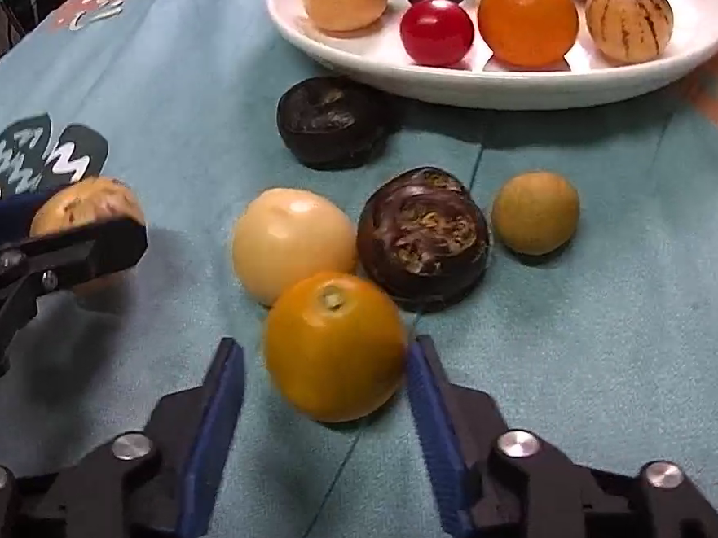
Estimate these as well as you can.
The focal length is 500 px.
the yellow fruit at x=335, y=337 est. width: 3.5 centimetres
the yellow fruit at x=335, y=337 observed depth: 11.2 centimetres
